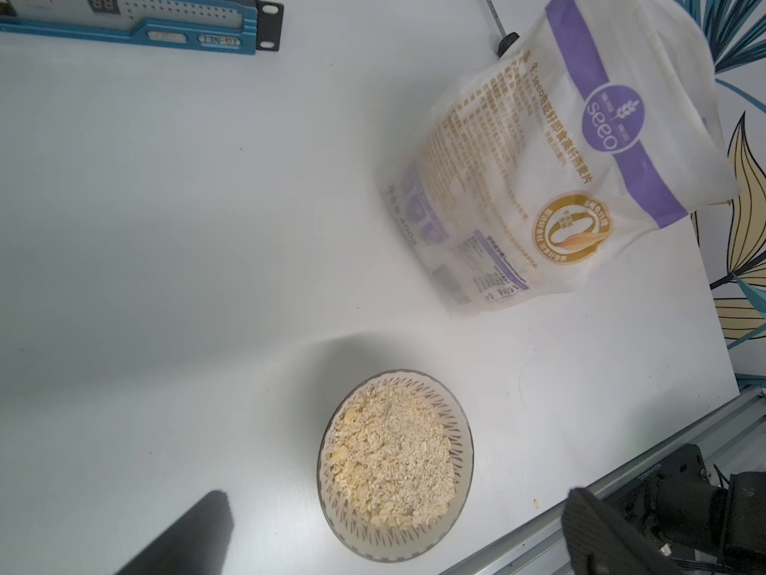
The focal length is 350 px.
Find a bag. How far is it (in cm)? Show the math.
Location: (569, 153)
Opposite edges: (506, 53), (621, 251)
Span in pixels = sqrt((621 - 506)^2 + (251 - 53)^2) = 229 px
Physical span: about 13.0 cm
Depth = focal length * physical span / span in pixels = 350 * 13.0 / 229 = 19.9 cm
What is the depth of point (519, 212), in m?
0.216
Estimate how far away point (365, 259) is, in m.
0.309
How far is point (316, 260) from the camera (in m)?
0.291
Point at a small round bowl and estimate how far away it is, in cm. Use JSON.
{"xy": [381, 543], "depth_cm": 22.8}
